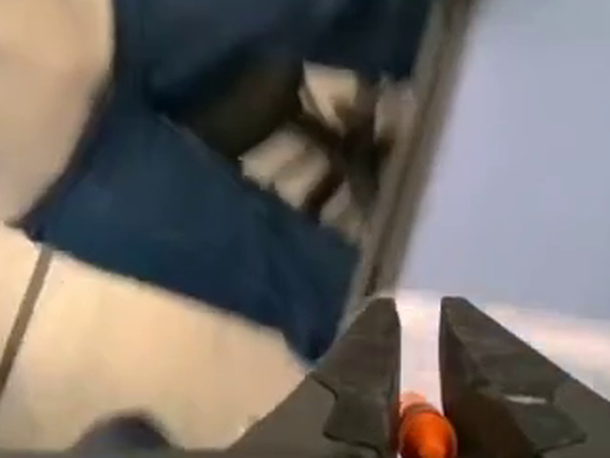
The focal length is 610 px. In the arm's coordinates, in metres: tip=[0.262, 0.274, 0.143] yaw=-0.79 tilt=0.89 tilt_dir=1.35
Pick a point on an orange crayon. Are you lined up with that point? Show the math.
Orange crayon: pixel (424, 438)
Going straight down, the gripper lands at: (605, 390)
Gap right in the image ≈ 0.012 m (as if seen from straight overhead; perspective puts the point's pixel left of the landing spot)
Gap up in the image ≈ -0.019 m
Image right, in the arm's axes = (cos(yaw), sin(yaw)) = (cos(-0.79), sin(-0.79)) = (0.704, -0.710)
Image up, in the arm's axes = (-sin(yaw), cos(yaw)) = (0.710, 0.704)
Move = gap right × image right + gap up × image up = 0.012 × (0.704, -0.710) + (-0.019) × (0.710, 0.704) = (-0.005, -0.022) m
New position = tip + move = (0.262, 0.274) + (-0.005, -0.022) = (0.257, 0.252) m
Length of the move = √((-0.005)² + (-0.022)²) = 0.023 m
Lined up (within 0.02 m)? 0.023 ≥ 0.02, so no
